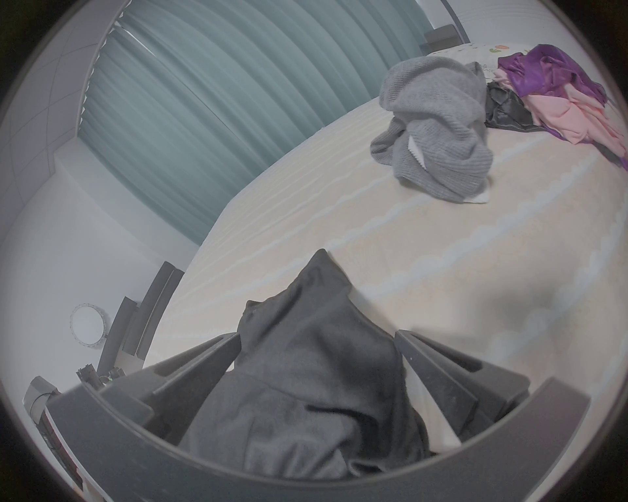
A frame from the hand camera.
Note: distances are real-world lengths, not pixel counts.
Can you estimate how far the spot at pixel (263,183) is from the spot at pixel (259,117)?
roughly 29.9 inches
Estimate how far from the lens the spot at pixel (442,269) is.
roughly 4.4 inches
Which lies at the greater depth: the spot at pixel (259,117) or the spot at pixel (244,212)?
the spot at pixel (259,117)
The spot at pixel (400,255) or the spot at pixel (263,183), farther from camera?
the spot at pixel (263,183)
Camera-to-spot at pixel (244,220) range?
roughly 21.1 inches
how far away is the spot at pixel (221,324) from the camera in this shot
roughly 10.0 inches
